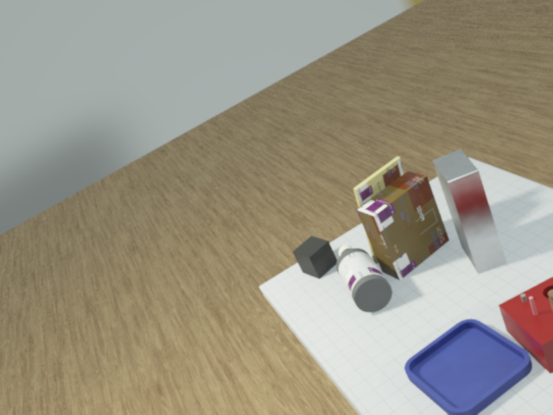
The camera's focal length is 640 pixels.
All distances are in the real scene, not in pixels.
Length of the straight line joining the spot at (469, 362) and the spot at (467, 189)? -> 264 millimetres
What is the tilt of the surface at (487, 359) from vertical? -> 90 degrees
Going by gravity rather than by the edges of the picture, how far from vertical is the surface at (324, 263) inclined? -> 0 degrees
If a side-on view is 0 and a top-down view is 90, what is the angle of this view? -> 26 degrees
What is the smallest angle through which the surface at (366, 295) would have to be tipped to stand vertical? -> 0 degrees
